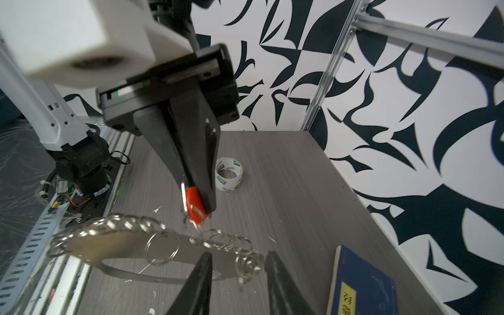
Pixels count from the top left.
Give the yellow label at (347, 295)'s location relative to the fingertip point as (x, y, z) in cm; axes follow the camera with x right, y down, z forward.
(21.8, 20.9, 26.2)
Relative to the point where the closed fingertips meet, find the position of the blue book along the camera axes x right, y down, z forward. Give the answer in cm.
(25.6, 21.1, 27.1)
